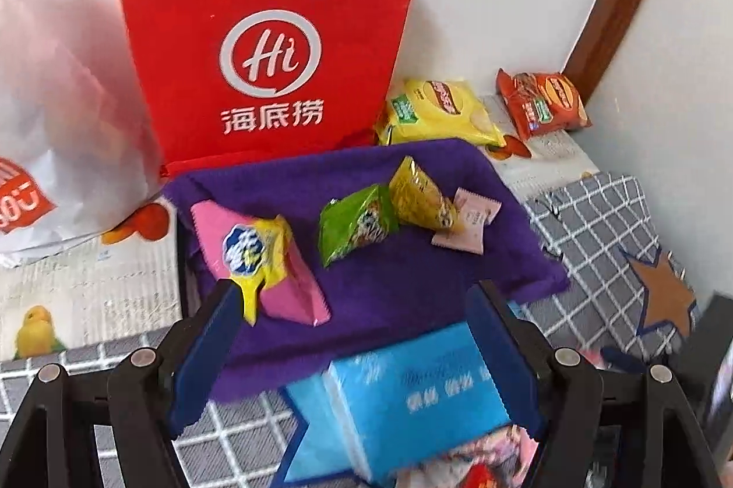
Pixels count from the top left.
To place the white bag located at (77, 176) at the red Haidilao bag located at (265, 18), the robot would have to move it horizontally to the right in the image.
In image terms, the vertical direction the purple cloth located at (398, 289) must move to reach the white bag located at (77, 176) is up.
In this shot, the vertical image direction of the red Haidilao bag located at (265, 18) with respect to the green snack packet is up.
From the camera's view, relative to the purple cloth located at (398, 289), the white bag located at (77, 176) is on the left.
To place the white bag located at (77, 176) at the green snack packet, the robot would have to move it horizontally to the right in the image.
